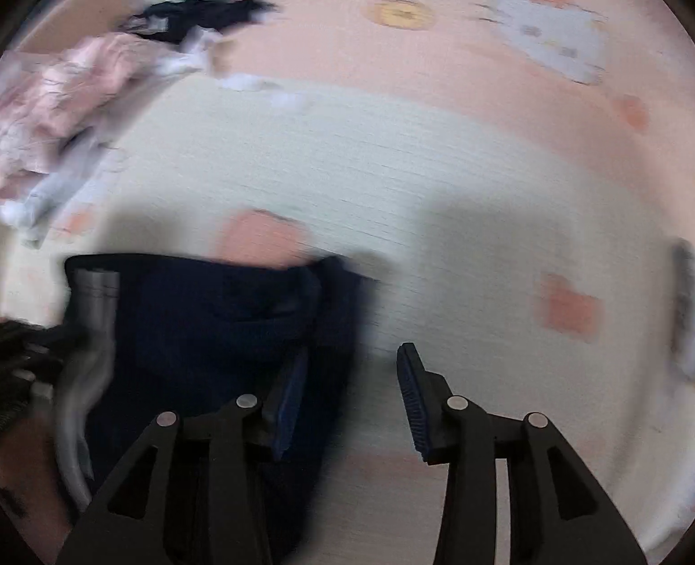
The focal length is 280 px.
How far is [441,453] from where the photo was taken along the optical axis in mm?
63

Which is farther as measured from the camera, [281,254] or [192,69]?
[192,69]

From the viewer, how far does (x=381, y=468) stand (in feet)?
0.375

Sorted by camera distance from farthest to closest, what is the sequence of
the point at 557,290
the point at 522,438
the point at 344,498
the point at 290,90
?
the point at 290,90
the point at 557,290
the point at 344,498
the point at 522,438

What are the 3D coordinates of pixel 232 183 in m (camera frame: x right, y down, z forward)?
(-0.073, -0.063, 0.157)

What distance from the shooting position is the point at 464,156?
6.42 inches

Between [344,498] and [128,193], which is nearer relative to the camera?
[344,498]

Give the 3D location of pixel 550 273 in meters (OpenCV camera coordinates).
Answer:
(0.128, -0.005, 0.141)

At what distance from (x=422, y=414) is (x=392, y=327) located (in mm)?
60

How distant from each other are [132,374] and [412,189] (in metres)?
0.203

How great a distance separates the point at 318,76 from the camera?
0.615 feet

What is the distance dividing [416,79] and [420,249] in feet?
0.536

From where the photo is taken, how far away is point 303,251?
143 mm

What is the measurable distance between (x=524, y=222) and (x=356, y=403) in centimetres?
14.9

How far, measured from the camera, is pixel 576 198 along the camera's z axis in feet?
0.516

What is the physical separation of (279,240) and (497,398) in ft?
0.477

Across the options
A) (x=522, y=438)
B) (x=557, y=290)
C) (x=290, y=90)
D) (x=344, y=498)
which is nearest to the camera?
(x=522, y=438)

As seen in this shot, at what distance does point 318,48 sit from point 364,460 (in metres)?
0.333

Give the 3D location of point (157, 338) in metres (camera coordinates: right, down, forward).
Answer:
(-0.108, 0.032, 0.129)

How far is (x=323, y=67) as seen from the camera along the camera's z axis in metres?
0.191

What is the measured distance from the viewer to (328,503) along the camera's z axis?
10.8 centimetres

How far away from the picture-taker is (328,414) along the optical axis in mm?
122

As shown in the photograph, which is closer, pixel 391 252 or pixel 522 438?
pixel 522 438
